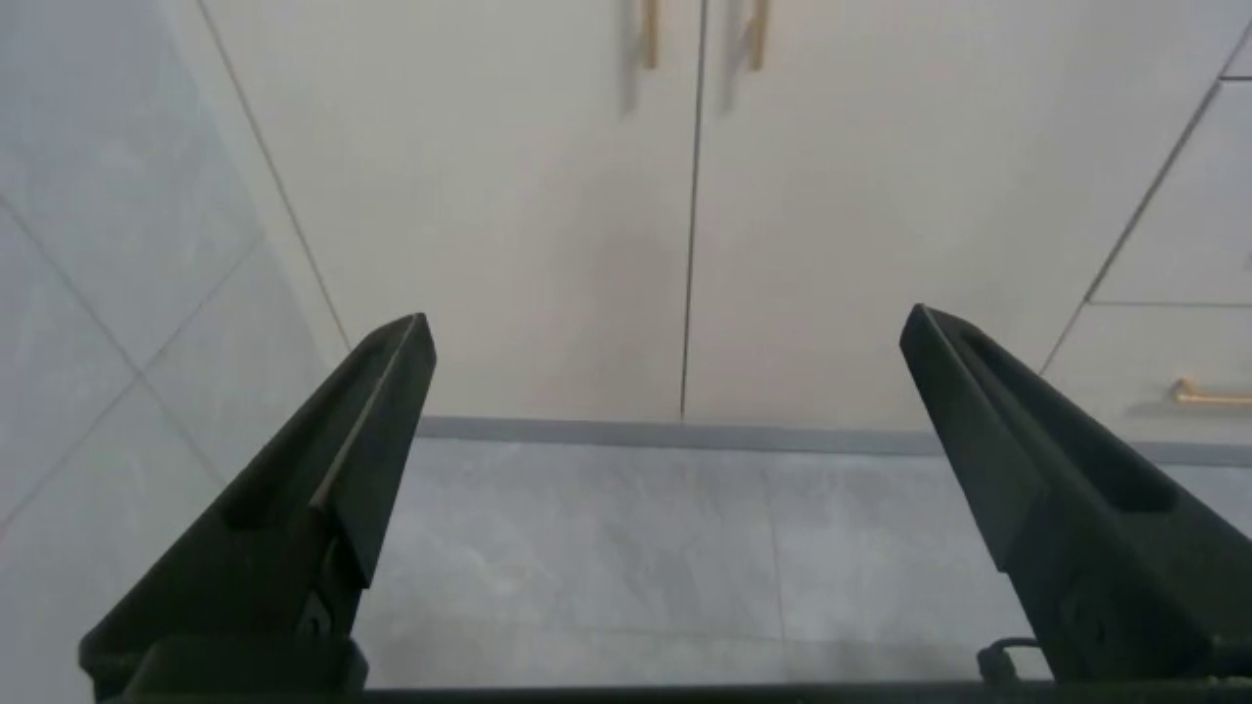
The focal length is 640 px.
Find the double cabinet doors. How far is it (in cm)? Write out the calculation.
Pixel: (683, 196)
Endpoints: (294, 215), (1129, 215)
Size in the image = 1129 - 294 = 835 px
Physical size ≈ 79.4 cm
Distance from the camera = focal length × physical size / size in the image = 640 × 79.4 / 835 = 60.9 cm
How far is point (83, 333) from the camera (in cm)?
44.3
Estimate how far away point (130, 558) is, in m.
0.489
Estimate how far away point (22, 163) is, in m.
0.399
